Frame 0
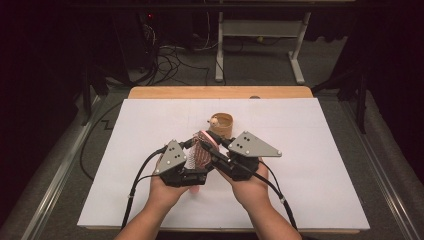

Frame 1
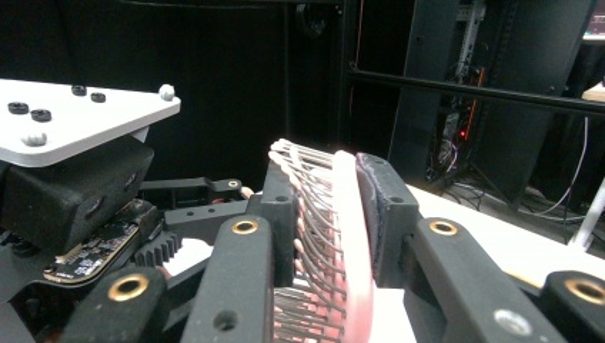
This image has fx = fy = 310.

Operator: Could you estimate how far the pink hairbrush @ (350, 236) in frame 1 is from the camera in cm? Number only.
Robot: 8.3
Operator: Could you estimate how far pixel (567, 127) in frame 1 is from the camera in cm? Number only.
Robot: 137.6
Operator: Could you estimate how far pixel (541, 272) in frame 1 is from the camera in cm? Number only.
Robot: 37.5
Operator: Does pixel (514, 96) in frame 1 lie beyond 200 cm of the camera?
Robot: nope
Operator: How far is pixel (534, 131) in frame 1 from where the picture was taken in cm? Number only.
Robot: 139.2
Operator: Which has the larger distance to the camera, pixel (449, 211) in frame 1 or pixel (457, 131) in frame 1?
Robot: pixel (457, 131) in frame 1
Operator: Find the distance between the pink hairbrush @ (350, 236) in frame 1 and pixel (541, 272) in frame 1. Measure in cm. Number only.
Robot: 41.7
